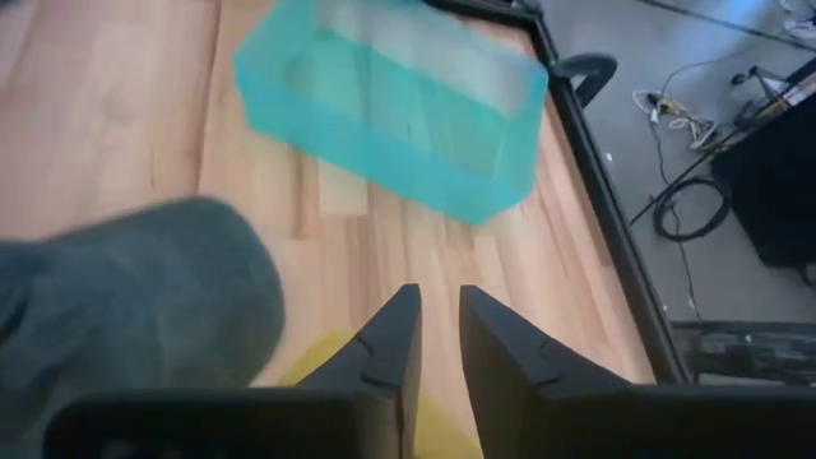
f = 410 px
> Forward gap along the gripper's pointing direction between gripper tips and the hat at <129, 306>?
9.4 cm
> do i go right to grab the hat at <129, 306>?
no
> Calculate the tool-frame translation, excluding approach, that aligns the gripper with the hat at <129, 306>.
15.8 cm left, then 5.8 cm down
